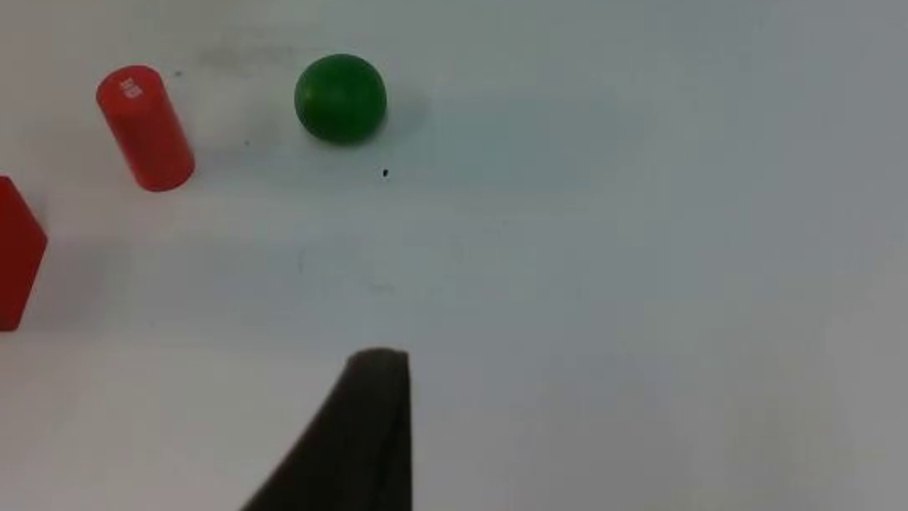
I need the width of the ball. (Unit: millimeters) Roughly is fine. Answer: 42 millimeters.
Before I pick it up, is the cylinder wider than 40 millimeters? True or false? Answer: False.
